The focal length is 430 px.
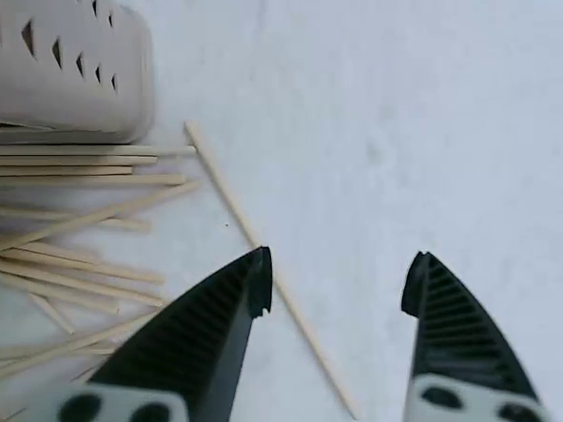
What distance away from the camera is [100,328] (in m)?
0.26

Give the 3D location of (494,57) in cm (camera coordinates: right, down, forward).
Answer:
(12.3, -8.9, 24.4)

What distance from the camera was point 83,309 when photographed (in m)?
0.26

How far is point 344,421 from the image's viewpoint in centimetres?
25.8

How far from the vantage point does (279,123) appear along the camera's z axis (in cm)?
24.8

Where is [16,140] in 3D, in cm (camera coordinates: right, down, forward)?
(-14.8, -4.0, 24.7)

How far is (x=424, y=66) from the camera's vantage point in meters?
0.24

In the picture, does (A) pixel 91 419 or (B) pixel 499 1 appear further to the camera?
(B) pixel 499 1

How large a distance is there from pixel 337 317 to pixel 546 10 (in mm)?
216

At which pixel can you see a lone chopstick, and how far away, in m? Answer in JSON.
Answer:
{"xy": [288, 298], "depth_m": 0.253}

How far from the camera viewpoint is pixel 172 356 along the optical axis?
0.296 ft

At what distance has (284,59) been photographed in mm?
246

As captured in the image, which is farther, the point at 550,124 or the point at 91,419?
the point at 550,124

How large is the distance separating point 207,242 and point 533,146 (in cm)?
19.9

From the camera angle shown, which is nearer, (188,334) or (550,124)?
(188,334)

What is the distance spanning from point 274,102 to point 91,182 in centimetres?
11.4

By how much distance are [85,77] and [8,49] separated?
5.2 cm

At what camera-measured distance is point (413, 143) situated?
0.25 m
